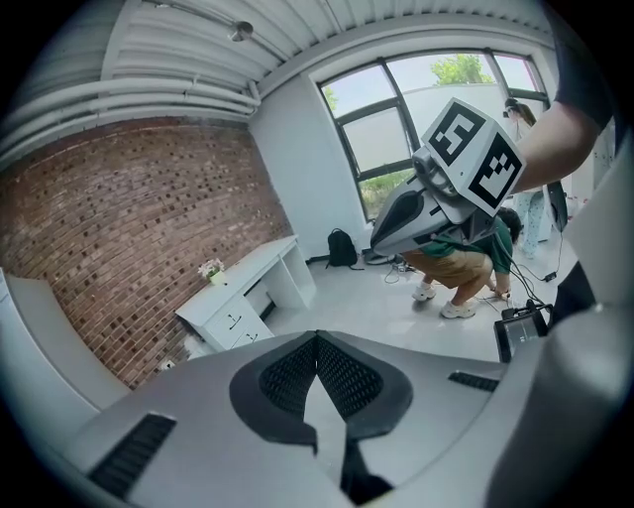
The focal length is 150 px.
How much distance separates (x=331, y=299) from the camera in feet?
5.434

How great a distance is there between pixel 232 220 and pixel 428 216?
1839 millimetres

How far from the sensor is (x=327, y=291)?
180.8 cm

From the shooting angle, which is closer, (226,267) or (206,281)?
(206,281)

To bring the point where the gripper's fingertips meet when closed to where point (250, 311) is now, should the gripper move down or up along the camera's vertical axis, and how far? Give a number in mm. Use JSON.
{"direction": "down", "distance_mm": 351}

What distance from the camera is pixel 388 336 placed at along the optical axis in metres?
1.011

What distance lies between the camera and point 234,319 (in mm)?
874

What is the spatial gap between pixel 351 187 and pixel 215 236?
175.8 centimetres

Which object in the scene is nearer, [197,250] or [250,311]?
[250,311]

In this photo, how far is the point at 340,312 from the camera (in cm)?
143.9

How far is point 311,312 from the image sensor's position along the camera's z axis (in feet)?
5.167

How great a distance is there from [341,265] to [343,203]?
0.894 meters

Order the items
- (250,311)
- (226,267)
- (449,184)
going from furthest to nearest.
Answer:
(226,267)
(250,311)
(449,184)

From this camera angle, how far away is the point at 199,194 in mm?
1233

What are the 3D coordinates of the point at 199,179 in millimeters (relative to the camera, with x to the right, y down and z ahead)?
(-1230, -800, 1226)

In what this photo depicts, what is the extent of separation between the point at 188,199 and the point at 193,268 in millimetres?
665

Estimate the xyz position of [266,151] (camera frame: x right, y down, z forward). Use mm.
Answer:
(-774, -1609, 1972)

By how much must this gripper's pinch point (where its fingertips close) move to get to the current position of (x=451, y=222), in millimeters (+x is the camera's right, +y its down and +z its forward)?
(137, -89, 18)

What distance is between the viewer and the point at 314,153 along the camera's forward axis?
1806 mm

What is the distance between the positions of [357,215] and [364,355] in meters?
2.153

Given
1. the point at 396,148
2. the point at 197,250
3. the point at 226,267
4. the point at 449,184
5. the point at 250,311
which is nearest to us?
the point at 449,184

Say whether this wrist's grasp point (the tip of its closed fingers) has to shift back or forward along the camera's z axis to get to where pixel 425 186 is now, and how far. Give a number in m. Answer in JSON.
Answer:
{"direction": "forward", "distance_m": 0.031}

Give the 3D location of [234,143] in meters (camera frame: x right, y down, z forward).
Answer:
(-1.128, -1.528, 1.600)

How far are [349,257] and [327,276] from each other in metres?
0.409

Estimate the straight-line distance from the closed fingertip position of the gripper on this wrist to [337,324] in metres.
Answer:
1.342

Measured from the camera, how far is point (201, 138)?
1.195m

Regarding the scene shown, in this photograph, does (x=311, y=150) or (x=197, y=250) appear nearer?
(x=197, y=250)
